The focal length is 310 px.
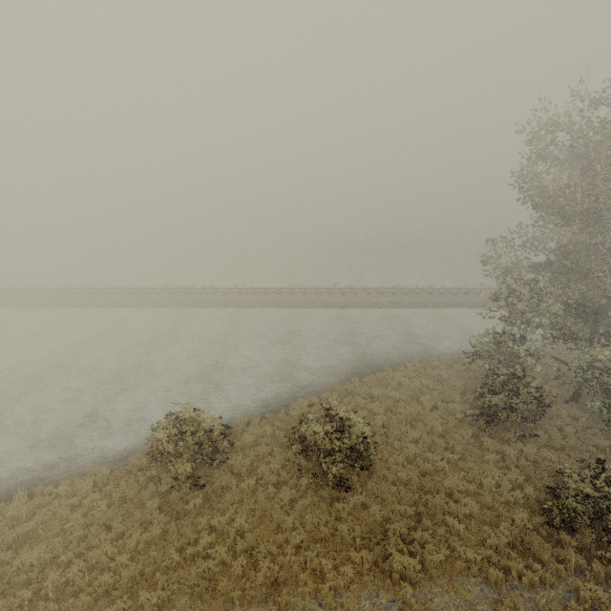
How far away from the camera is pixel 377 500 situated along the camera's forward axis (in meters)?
11.1

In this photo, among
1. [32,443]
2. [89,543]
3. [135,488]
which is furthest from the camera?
[32,443]

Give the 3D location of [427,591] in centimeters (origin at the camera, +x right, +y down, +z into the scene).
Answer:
(339, 797, 852)

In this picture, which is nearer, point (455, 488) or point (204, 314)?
point (455, 488)

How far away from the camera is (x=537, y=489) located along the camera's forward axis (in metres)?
11.7

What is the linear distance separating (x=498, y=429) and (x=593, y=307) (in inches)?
287

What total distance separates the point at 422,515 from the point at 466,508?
1.62m

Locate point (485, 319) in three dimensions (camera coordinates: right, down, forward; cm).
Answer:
(1762, 136, 2991)

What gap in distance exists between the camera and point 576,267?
539 inches

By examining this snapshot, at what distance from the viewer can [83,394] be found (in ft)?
57.0

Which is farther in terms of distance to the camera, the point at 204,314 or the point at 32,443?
the point at 204,314

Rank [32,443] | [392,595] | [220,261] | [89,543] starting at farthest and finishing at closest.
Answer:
[220,261] > [32,443] > [89,543] > [392,595]

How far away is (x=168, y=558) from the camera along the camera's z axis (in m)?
8.77

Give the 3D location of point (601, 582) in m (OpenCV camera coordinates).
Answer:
(8.50, 7.95, 8.76)

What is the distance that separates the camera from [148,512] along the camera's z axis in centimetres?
1034

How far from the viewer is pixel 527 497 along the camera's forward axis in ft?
36.9

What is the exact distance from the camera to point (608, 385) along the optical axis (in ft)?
40.5

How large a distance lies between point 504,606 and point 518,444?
269 inches

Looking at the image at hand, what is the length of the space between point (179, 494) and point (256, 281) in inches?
1297
